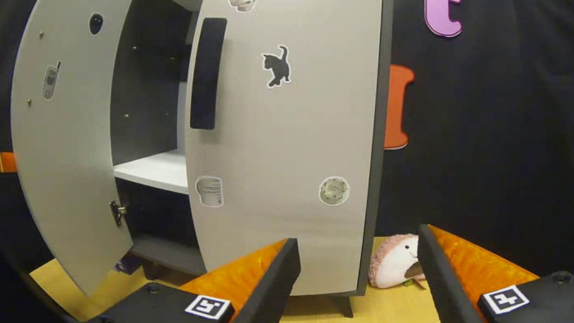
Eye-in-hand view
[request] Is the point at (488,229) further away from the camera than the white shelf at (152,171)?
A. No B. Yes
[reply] B
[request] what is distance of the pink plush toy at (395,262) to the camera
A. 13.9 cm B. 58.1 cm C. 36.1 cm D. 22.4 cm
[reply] B
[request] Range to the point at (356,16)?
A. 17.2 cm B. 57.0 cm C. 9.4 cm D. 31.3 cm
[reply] D
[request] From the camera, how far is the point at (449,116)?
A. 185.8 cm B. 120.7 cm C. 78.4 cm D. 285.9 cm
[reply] C
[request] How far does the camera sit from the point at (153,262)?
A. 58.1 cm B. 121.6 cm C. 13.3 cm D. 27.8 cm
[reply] A
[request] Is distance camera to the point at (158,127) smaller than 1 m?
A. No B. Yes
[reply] B
